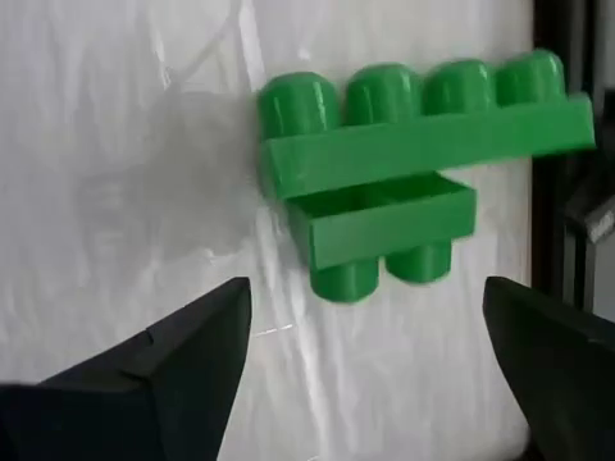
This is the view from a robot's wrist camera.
Teleop here, how wide is the long green block located at (351, 155) so I can set the jaws?
Options: 1.9 cm | 7.2 cm | 3.7 cm
1.9 cm
What's the camera depth reading for the long green block located at (351, 155)?
Options: 13.7 cm | 23.3 cm | 4.8 cm | 8.1 cm
13.7 cm
